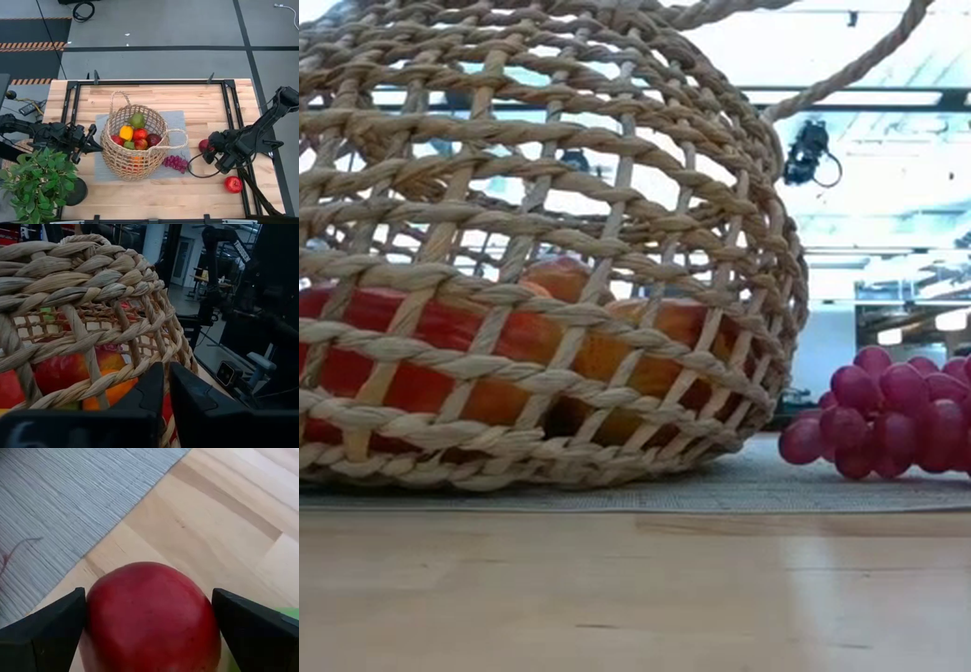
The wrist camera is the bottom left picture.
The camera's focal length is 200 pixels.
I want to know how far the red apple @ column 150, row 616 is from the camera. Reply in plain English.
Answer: Approximately 8.7 cm.
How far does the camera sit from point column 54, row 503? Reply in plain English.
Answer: About 18.8 cm.
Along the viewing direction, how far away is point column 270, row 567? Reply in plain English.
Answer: That's 17.9 cm.
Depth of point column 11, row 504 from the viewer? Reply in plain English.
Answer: I'd say 18.6 cm.
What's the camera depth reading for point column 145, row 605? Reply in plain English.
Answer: Point column 145, row 605 sits about 8.9 cm away.
